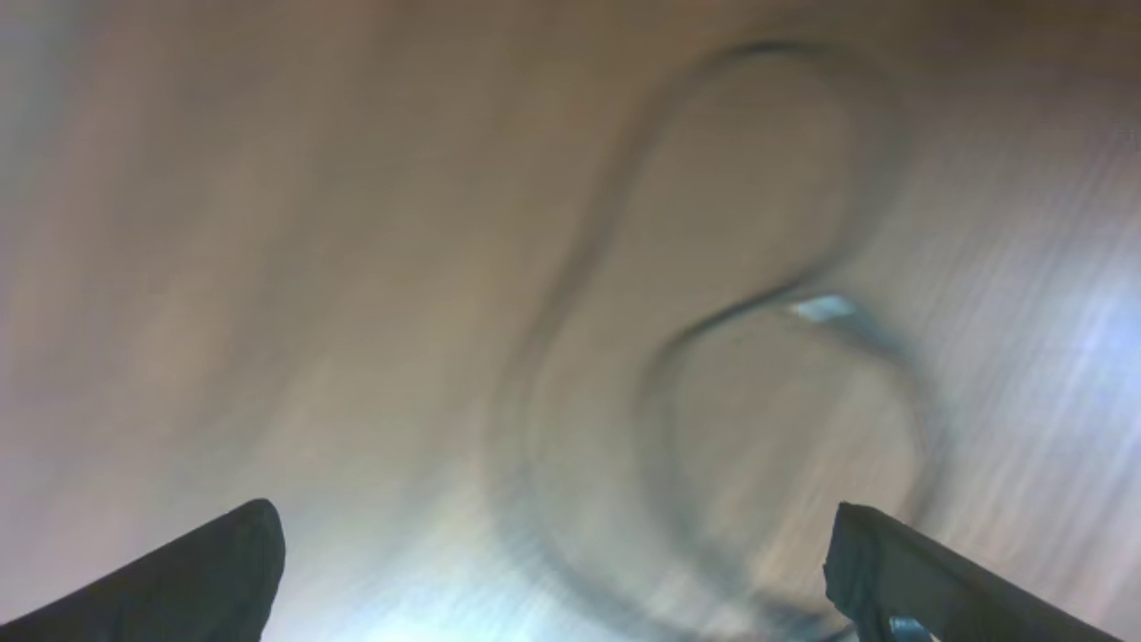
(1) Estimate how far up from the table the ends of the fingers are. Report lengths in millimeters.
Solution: 184
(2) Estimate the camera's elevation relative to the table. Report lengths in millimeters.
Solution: 278
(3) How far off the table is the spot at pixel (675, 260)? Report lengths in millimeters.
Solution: 0
